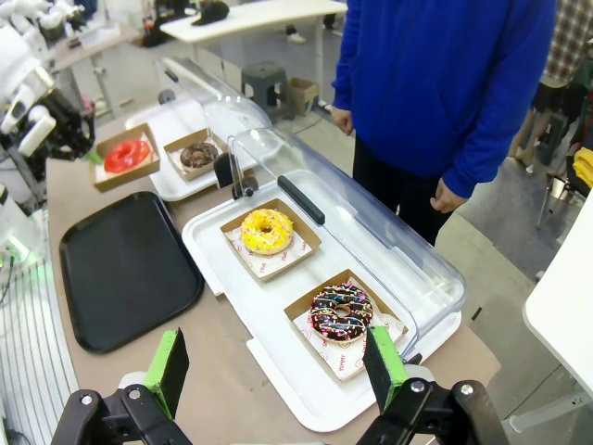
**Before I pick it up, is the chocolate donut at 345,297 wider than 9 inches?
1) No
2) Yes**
1

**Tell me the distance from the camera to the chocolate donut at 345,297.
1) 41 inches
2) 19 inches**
2

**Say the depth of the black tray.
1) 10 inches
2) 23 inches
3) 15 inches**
2

